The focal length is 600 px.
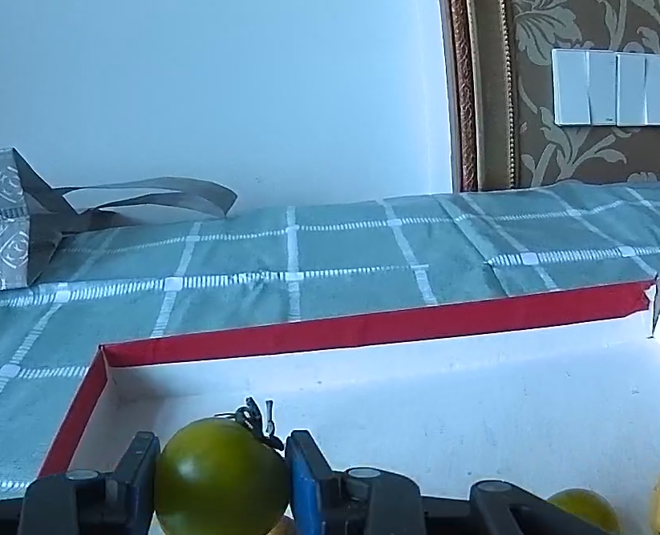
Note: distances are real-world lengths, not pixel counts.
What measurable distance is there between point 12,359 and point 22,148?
1.452ft

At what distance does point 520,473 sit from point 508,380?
6.7 cm

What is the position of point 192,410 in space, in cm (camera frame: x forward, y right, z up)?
(28.9, -6.8, -7.2)

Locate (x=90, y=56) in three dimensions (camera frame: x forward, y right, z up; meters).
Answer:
(0.658, -0.282, 0.263)

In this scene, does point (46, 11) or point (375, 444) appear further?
point (46, 11)

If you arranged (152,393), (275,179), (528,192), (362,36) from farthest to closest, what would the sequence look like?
(275,179) > (362,36) > (528,192) > (152,393)

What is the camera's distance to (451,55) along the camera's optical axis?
622mm

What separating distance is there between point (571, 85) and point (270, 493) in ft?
2.160

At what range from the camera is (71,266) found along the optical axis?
48.4 centimetres

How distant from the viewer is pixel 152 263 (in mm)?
482

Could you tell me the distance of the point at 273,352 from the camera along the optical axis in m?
0.302

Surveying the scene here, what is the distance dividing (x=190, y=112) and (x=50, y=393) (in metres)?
0.459

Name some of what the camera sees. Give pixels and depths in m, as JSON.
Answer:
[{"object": "green tomato", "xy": [220, 485], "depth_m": 0.122}, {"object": "red box", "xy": [388, 320], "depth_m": 0.306}]

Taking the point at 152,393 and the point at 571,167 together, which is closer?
the point at 152,393

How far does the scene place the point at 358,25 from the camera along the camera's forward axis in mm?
661

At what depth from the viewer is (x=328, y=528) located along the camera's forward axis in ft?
0.313

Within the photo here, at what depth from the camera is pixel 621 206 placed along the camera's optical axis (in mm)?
539

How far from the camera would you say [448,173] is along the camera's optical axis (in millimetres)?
689
